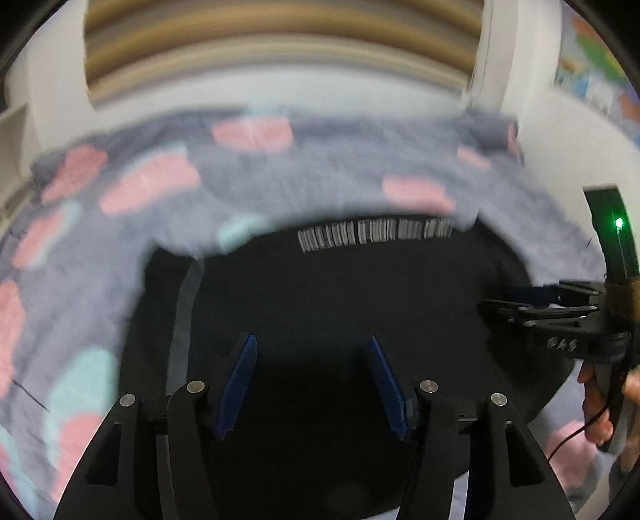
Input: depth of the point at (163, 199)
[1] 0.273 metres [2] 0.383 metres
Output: [2] 0.383 metres
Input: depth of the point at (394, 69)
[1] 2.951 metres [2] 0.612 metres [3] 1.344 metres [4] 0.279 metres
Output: [2] 0.612 metres
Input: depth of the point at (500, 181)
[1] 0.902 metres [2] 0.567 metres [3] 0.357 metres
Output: [2] 0.567 metres
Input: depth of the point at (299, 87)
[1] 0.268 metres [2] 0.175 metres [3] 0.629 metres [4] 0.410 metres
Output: [3] 0.629 metres
